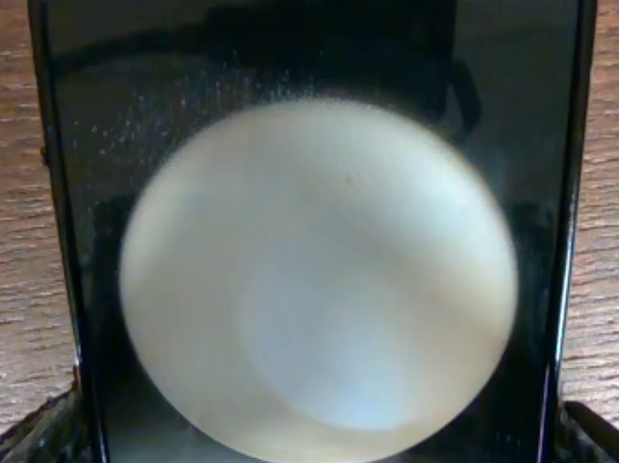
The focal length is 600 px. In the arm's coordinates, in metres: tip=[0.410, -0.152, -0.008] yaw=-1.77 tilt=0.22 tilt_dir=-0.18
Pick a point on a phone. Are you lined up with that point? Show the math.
Phone: at (420, 24)
Spot straight below the gripper: (329, 430)
Error right in the image ≈ 0.011 m
Error up in the image ≈ 0.061 m
Image right, in the arm's axes = (cos(yaw), sin(yaw)) = (cos(-1.77), sin(-1.77)) = (-0.198, -0.980)
Image up, in the arm's axes = (-sin(yaw), cos(yaw)) = (0.980, -0.198)
Move = error right × image right + error up × image up = 0.011 × (-0.198, -0.980) + 0.061 × (0.980, -0.198) = (0.058, -0.023) m
New position = tip + move = (0.410, -0.152) + (0.058, -0.023) = (0.468, -0.175) m
Distance to move = √(0.058² + (-0.023)²) = 0.062 m
Lined up (within 0.02 m)? 0.062 ≥ 0.02, so no
